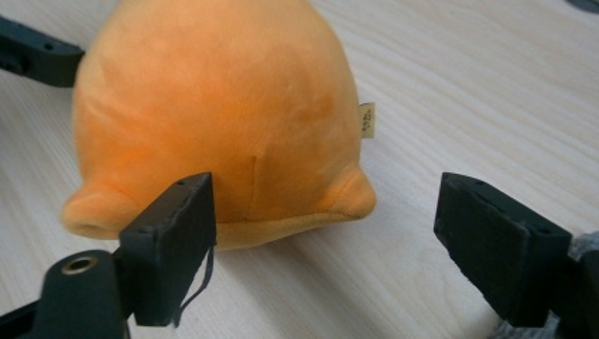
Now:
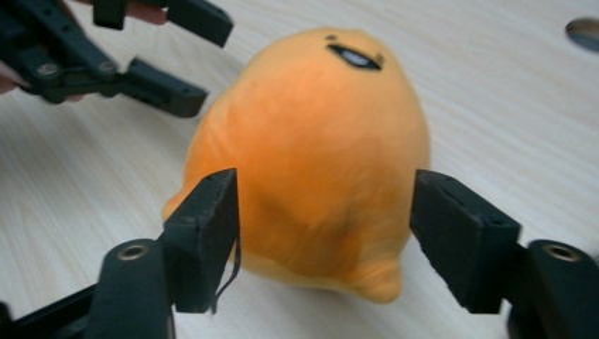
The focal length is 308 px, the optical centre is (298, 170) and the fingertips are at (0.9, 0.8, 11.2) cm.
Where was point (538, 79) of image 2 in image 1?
[524, 42]
